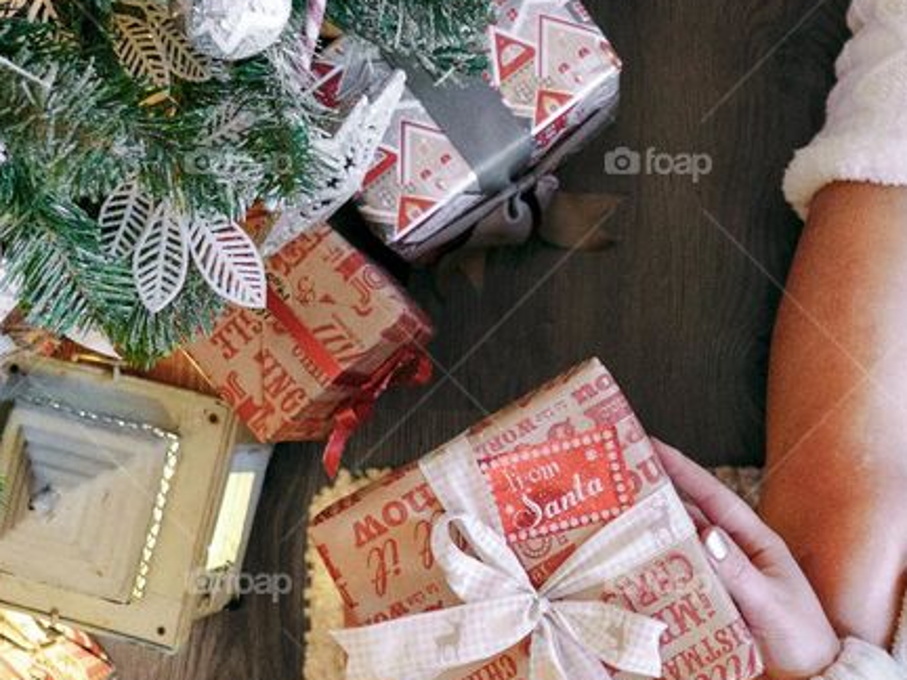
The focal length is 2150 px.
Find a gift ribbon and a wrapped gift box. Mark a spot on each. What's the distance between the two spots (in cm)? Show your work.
Gift ribbon: at (530, 615), depth ≈ 99.4 cm
Wrapped gift box: at (553, 544), depth ≈ 100.6 cm
Offset in the image plane ≈ 3.4 cm
Depth offset = 100.6 - 99.4 = 1.2 cm
Straight-line distance = sqrt(offset in the image plane^2 + depth offset^2) = sqrt(3.4^2 + 1.2^2) = 3.6 cm
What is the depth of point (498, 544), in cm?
100.0
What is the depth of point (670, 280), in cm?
136.0
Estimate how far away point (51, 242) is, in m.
0.902
